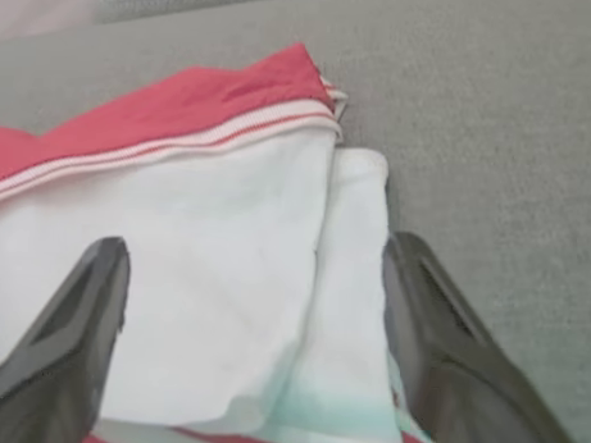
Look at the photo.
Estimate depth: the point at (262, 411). I'd say 14.0 centimetres.
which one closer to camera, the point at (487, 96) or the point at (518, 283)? The point at (518, 283) is closest.
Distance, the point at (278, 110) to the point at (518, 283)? Roughly 9.9 centimetres in a straight line.
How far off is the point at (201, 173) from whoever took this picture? Approximately 21.0 centimetres.
